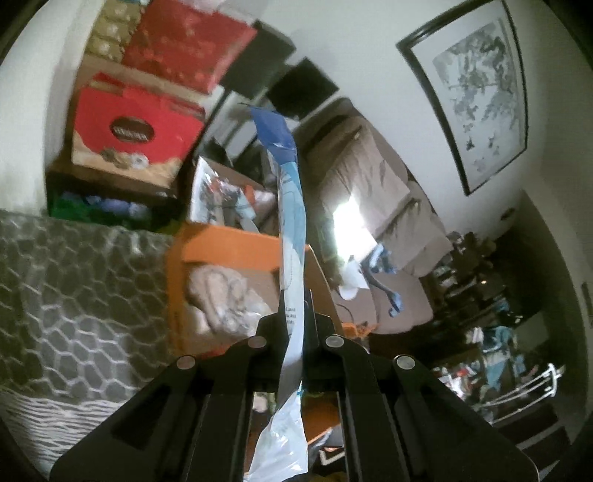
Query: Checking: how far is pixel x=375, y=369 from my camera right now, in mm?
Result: Pixel x=375, y=369 sits about 65 millimetres away.
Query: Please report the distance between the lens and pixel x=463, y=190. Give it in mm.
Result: Around 1662 millimetres.
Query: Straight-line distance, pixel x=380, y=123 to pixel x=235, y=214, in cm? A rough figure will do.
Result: Just about 90 centimetres.
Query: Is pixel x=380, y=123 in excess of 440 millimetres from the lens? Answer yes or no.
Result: yes
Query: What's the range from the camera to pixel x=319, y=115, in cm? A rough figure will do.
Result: Depth: 96 centimetres.
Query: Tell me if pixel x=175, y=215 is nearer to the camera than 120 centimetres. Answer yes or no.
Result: yes
